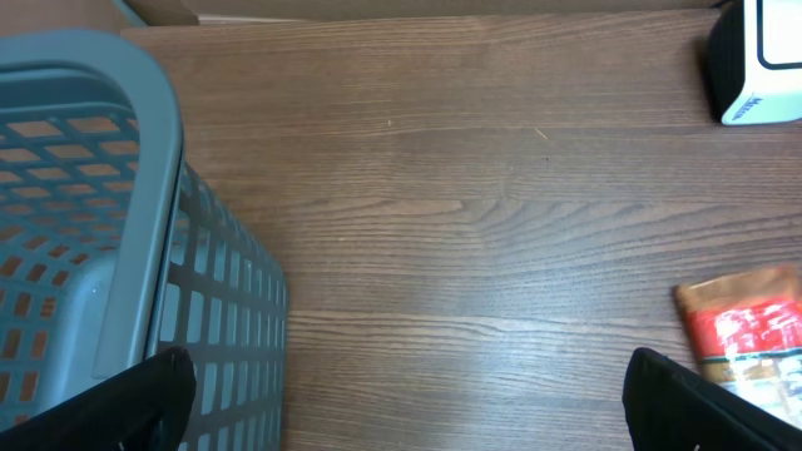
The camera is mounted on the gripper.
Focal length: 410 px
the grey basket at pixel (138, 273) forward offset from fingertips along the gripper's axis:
5.5 cm
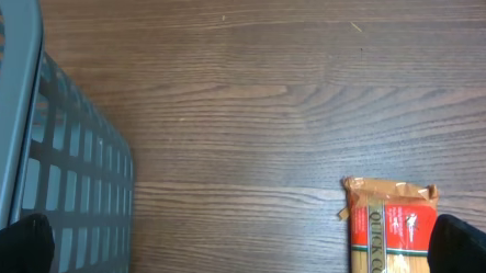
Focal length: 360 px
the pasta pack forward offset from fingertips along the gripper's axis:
20.8 cm
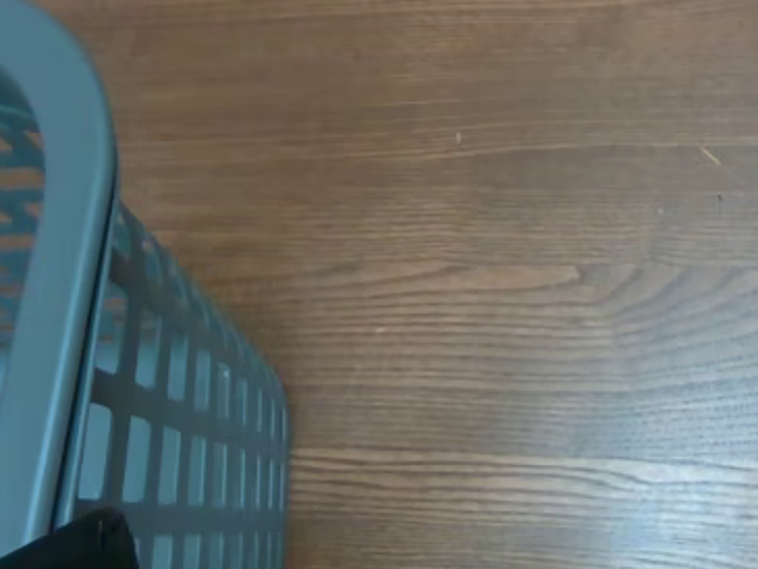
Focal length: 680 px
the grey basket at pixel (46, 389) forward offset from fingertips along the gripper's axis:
5.5 cm
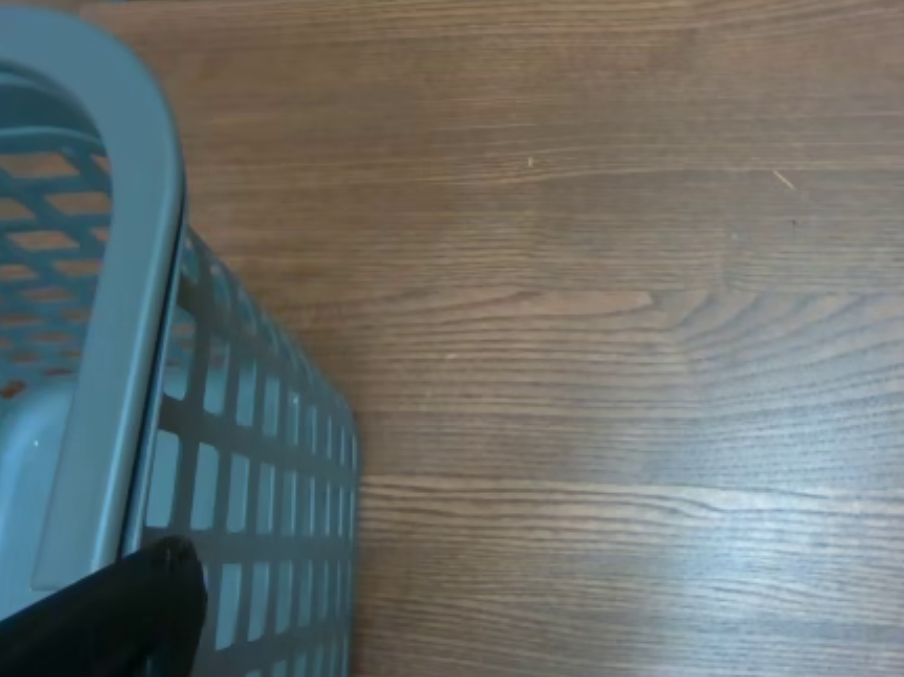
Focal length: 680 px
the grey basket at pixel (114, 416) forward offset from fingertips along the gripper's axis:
5.5 cm
